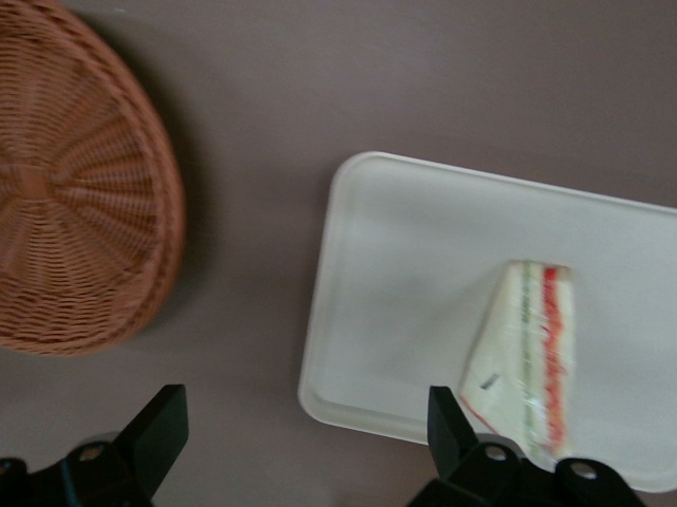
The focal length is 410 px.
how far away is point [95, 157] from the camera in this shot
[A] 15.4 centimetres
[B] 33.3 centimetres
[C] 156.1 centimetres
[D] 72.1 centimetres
[B]
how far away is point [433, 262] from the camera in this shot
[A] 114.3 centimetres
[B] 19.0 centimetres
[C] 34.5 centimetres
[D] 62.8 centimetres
[C]
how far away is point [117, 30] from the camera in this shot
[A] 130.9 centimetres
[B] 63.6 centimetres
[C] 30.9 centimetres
[C]
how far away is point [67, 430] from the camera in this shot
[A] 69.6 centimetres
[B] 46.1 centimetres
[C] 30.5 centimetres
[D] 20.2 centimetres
[B]
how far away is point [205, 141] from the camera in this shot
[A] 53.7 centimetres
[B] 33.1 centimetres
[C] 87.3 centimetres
[B]
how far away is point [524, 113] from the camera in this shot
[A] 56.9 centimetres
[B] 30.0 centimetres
[B]
